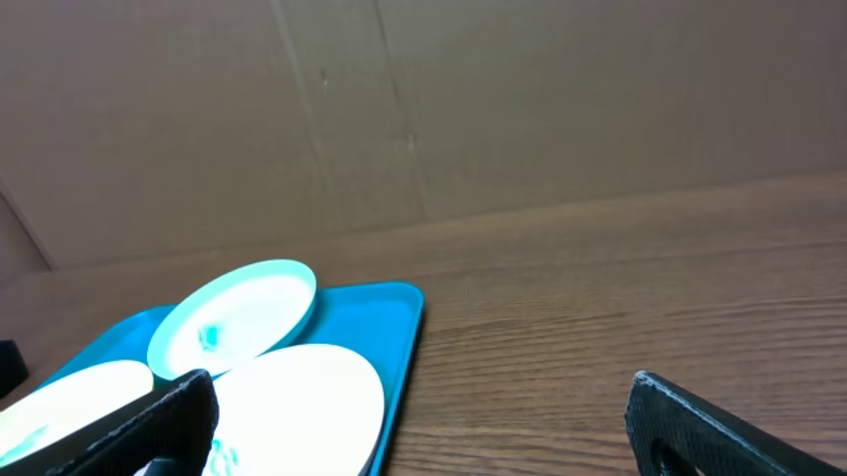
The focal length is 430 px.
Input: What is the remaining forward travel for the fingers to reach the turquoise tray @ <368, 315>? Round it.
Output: To be level with the turquoise tray @ <368, 315>, the gripper must still advance 31 cm.
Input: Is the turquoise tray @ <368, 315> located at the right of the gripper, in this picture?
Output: No
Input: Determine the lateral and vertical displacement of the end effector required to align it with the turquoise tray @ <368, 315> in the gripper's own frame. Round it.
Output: The in-plane displacement from the gripper axis to the turquoise tray @ <368, 315> amounts to 6 cm to the left and 20 cm down.
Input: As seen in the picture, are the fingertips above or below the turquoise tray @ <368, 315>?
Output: In the picture, the fingertips are below the turquoise tray @ <368, 315>.
